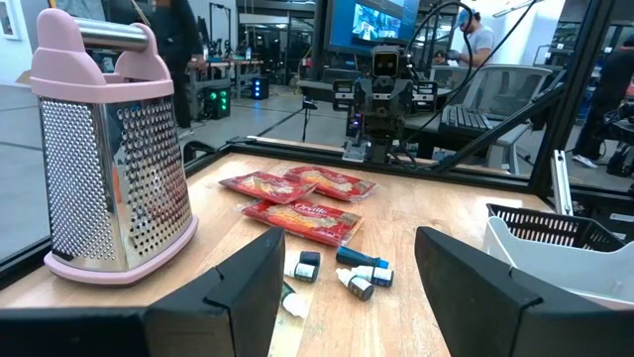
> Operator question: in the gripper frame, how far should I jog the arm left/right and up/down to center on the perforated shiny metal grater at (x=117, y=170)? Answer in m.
0.199 m to the left / 0.035 m down
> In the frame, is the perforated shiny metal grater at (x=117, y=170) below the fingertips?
no
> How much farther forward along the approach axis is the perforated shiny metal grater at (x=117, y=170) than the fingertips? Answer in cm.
~18.5 cm
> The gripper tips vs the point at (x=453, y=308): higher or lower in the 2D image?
higher
